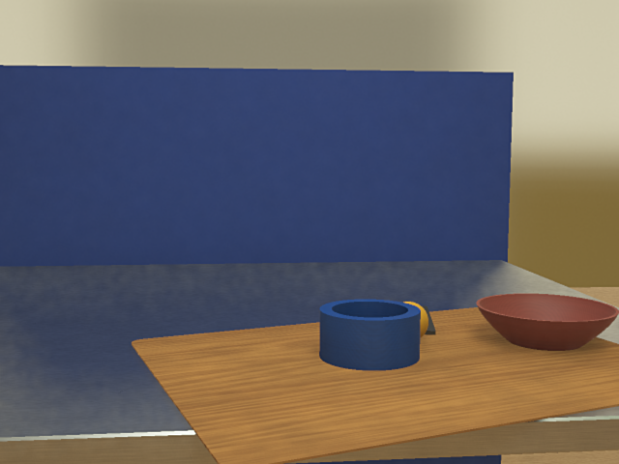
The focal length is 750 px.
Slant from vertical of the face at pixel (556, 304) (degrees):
36°
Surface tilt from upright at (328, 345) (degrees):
0°
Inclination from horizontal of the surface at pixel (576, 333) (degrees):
50°
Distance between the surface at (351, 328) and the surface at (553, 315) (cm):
28.6 cm
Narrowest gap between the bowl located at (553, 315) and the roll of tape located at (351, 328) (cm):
8.1 cm
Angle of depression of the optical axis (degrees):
6°
